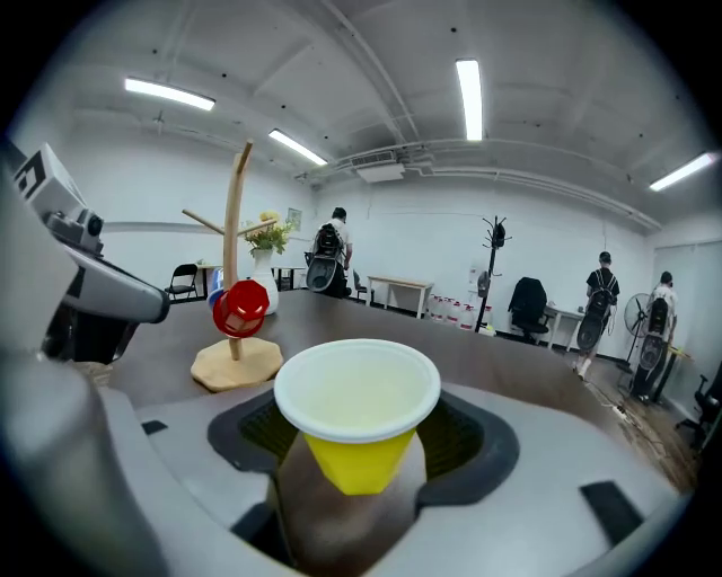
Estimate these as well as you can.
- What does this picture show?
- A gripper holds a yellow cup with a white rim near a wooden stand with a red cup on it, in a room with several people in the background.
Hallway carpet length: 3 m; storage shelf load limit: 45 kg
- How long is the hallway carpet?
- The hallway carpet is 3 m long.
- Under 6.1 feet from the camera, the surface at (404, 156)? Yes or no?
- no
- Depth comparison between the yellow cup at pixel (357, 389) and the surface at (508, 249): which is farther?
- The more distant is the surface at (508, 249).
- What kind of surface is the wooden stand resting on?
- A dark brown tabletop.
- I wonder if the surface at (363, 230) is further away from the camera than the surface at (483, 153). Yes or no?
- yes
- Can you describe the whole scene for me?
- In the foreground, a gripper has a yellow cup between its jaws, and a wooden stand with a red cup sits on a dark table beside a white vase of flowers. Behind it is a white-walled room with bright ceiling lights, desks, chairs and a black coat rack. Three people wearing dark gear on their backs stand around the room.
